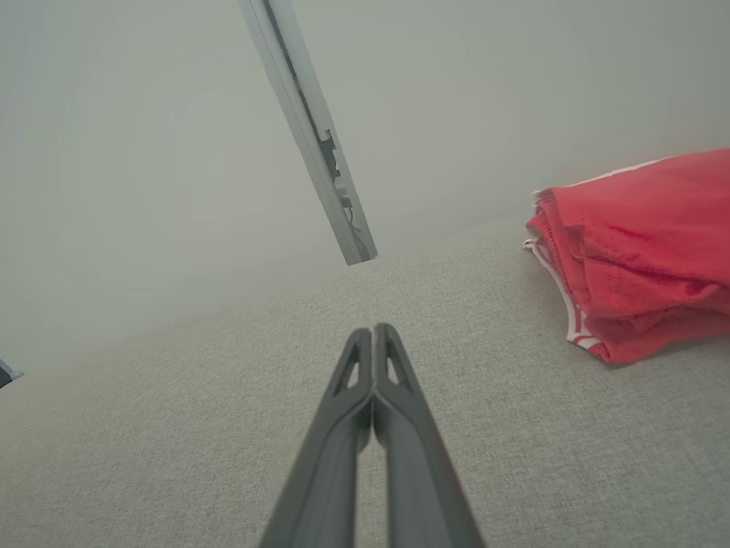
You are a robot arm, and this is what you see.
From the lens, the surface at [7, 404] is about 0.477m away.
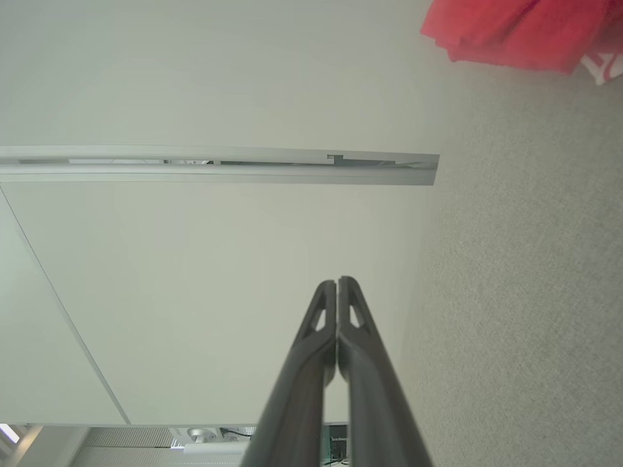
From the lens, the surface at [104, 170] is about 0.743m away.
